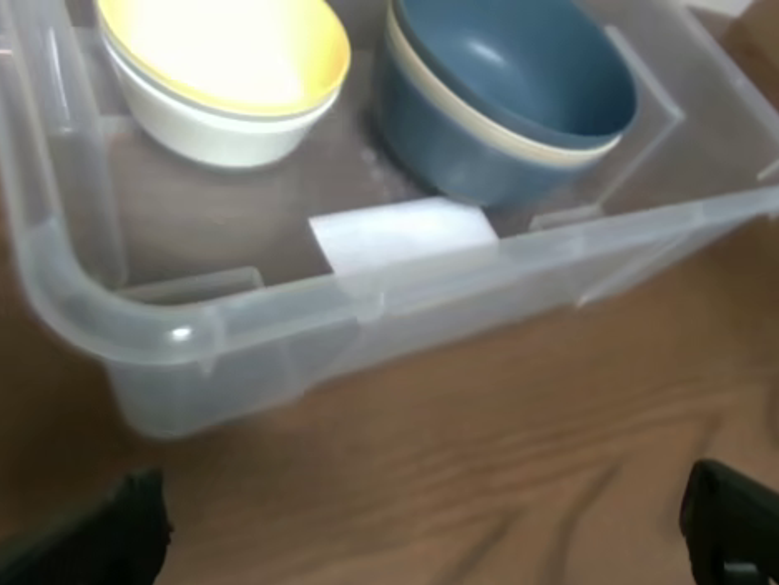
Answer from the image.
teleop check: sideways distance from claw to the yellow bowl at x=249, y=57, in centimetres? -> left 9.5
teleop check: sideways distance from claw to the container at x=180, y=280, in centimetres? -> left 11.4
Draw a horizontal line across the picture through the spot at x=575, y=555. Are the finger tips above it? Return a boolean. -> True
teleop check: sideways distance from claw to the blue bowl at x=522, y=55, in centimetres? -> right 7.8
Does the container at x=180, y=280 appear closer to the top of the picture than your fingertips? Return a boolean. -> True
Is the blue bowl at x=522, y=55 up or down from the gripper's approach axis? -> up
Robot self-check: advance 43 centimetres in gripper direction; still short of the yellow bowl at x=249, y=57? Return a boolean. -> False
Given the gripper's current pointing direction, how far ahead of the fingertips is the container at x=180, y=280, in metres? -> 0.168
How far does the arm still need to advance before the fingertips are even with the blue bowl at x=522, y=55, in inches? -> 14.1
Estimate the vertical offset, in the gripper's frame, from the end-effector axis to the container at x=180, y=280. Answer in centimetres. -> down 3.4
